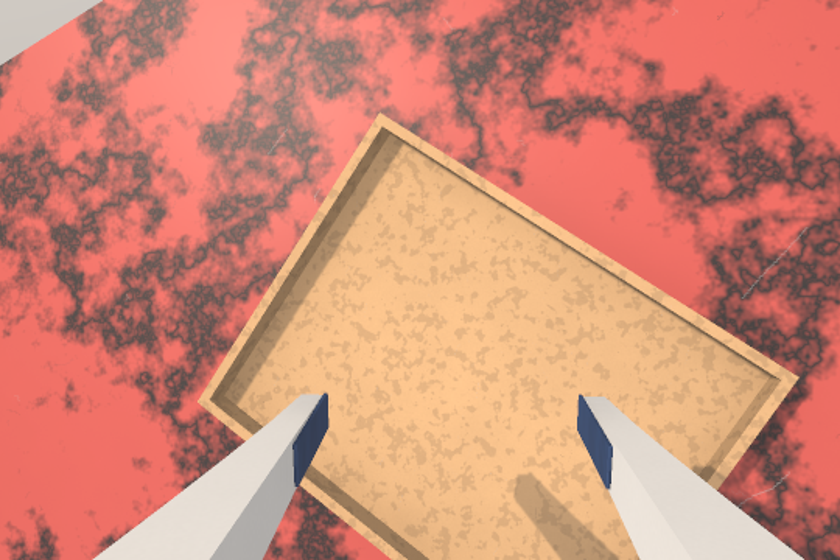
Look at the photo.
lateral gap from the fingertips to the spot at pixel x=325, y=526	Left by 50 mm.
the spot at pixel x=375, y=52 side relative to gripper (left/right)	Left.
the tray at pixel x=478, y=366 offset from gripper (L/R)	Right by 9 mm.
L/R of the spot at pixel x=546, y=162 w.r.t. gripper	Right.
Cam view up-or-down from the tool axis for the spot at pixel x=546, y=162	Up.
gripper line to the spot at pixel x=375, y=52, vertical (wrist cam)	Up by 106 mm.
